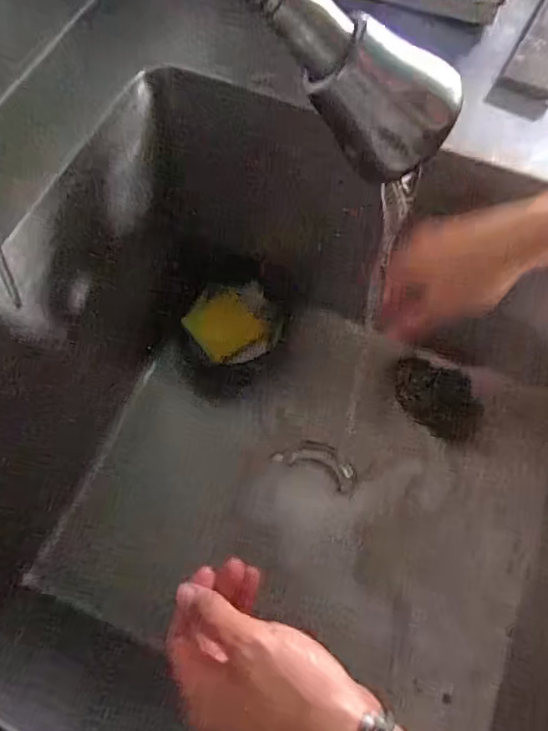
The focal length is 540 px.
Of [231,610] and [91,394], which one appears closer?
[231,610]

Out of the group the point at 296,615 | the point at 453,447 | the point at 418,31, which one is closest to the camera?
the point at 418,31

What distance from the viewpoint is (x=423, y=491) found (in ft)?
1.980

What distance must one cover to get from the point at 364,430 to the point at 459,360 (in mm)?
135

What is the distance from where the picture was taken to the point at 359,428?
0.642m

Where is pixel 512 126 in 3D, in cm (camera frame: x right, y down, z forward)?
(19.0, -19.0, 43.0)

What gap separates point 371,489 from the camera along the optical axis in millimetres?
616

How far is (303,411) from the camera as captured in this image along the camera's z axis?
25.69 inches

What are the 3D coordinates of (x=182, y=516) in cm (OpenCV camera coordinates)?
(-9.9, 16.4, 58.7)

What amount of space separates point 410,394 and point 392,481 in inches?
4.07

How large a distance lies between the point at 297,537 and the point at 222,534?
0.082 meters

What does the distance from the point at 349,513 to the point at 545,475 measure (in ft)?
0.690

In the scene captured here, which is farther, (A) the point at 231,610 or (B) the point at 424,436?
(B) the point at 424,436

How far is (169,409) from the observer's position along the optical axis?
2.034 feet

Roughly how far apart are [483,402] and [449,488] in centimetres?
10.3

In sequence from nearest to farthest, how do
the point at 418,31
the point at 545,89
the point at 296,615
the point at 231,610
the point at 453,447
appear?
the point at 231,610 < the point at 545,89 < the point at 418,31 < the point at 296,615 < the point at 453,447

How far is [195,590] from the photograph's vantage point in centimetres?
29.9

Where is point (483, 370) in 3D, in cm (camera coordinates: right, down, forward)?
(23.5, 0.5, 60.7)

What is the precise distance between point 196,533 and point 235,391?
0.166 m

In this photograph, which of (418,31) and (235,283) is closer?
(418,31)

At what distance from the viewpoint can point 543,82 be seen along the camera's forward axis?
0.437m

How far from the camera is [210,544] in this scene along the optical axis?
0.580 metres

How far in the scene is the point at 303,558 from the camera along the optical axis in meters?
0.580
